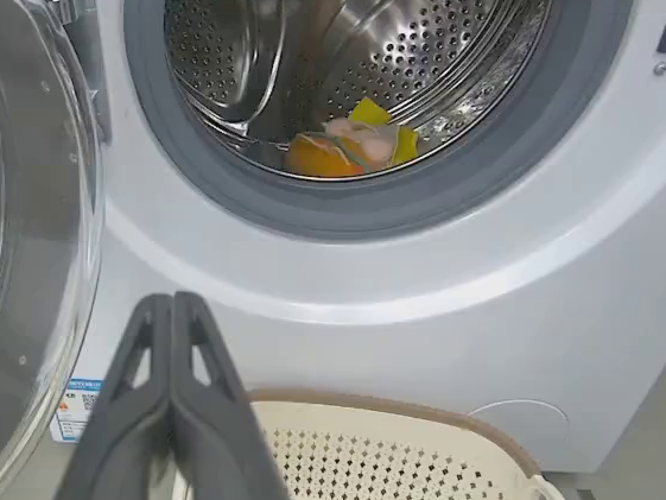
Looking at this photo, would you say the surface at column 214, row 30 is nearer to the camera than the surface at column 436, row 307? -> No
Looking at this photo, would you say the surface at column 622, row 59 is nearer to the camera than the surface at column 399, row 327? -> Yes
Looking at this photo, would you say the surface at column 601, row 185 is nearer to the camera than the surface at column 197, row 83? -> Yes
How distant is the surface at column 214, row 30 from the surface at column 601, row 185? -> About 49.7 centimetres apart.
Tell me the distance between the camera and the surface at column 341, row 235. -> 52.1 centimetres, roughly.
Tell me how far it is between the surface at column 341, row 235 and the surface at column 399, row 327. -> Approximately 10.4 centimetres.
